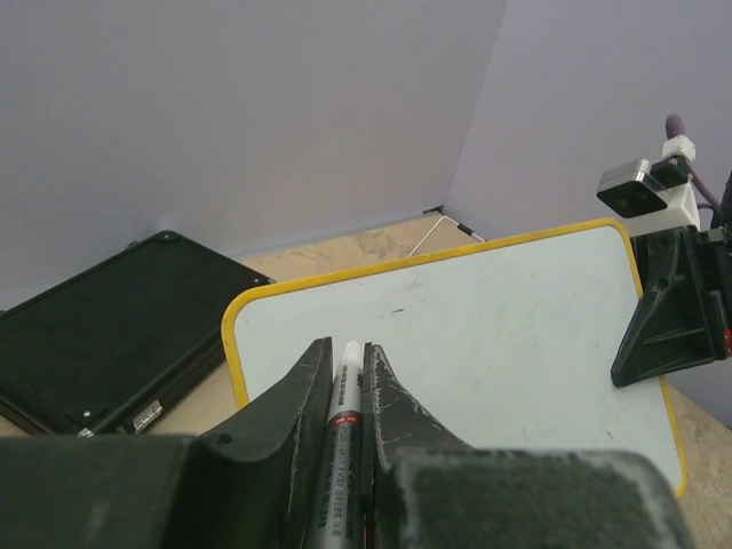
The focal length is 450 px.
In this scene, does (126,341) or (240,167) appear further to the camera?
(240,167)

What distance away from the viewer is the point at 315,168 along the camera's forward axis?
2.468 ft

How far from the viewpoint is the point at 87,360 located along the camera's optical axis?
1.482 ft

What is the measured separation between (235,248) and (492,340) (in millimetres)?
571

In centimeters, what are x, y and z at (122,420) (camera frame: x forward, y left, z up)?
(41.9, 23.8, -13.5)

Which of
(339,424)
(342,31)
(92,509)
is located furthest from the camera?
(342,31)

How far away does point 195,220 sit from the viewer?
673 millimetres

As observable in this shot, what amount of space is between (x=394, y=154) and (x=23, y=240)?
591mm

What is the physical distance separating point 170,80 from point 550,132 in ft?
2.037

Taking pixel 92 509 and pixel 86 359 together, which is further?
pixel 86 359

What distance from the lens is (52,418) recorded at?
40.1 cm

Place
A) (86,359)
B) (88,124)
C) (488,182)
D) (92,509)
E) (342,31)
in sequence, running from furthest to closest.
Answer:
(488,182), (342,31), (88,124), (86,359), (92,509)

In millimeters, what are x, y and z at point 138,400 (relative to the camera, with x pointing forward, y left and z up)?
(433, 230, -120)

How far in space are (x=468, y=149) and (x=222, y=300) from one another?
631 mm

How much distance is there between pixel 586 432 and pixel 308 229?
62.0cm

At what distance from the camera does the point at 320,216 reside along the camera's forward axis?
2.703 ft

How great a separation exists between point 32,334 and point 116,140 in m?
0.247

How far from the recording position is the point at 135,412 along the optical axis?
0.430 m

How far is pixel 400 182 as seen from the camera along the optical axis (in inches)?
35.57

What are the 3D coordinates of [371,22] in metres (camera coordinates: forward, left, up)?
(0.660, 0.003, 0.382)

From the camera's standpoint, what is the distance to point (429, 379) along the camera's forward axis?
25.4 centimetres

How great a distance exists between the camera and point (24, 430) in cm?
43.2

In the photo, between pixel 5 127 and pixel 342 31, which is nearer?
pixel 5 127
